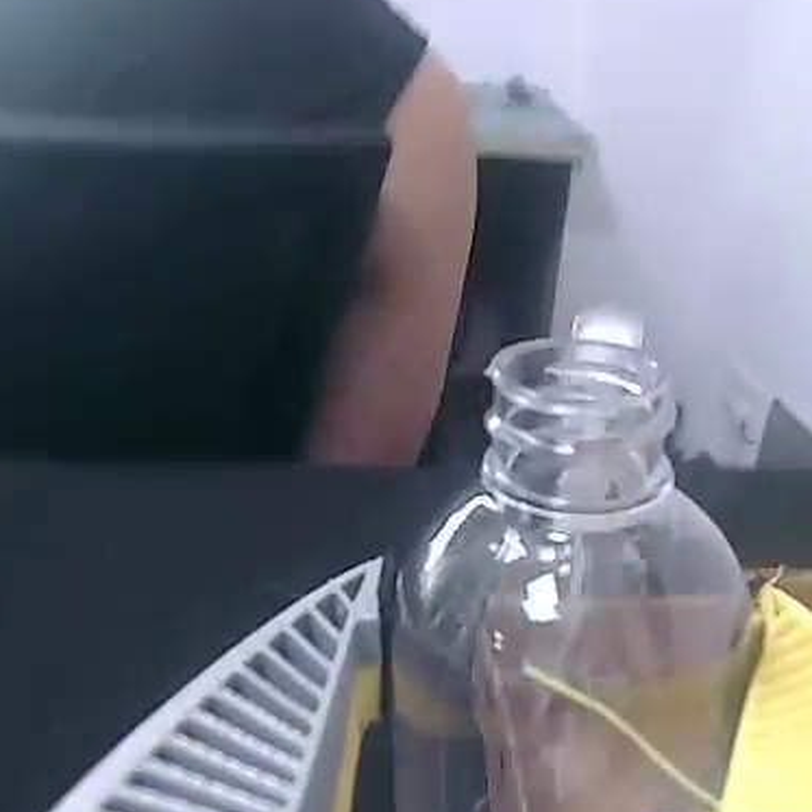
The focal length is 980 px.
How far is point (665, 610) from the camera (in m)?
0.108
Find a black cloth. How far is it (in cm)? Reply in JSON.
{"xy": [127, 7], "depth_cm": 51.1}
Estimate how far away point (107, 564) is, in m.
0.398
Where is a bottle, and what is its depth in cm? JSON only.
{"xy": [571, 649], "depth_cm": 10.6}
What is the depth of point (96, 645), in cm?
35.4
